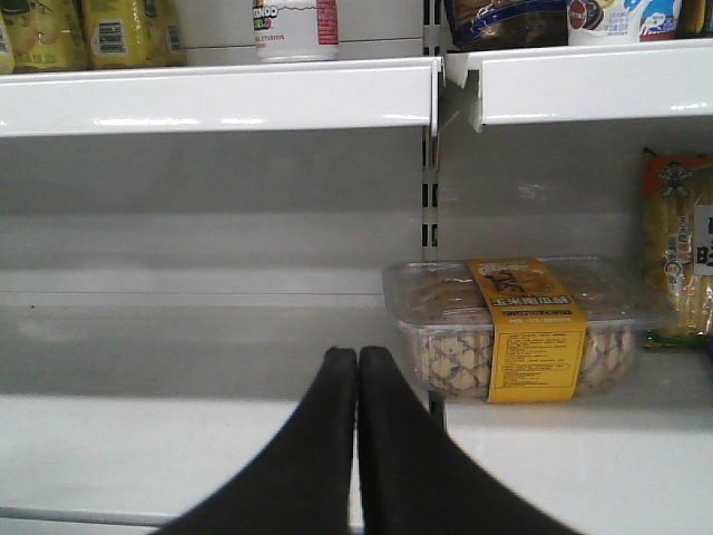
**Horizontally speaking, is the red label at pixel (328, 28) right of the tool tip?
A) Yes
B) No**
B)

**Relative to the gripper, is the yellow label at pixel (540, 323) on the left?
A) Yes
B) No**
B)

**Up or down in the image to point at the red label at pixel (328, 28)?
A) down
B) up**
B)

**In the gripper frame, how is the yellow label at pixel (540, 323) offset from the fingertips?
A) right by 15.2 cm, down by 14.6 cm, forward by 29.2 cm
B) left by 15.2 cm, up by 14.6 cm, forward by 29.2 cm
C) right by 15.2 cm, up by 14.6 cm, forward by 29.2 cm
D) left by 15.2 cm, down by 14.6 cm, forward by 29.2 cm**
A)

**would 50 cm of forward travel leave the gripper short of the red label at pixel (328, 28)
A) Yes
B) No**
B)

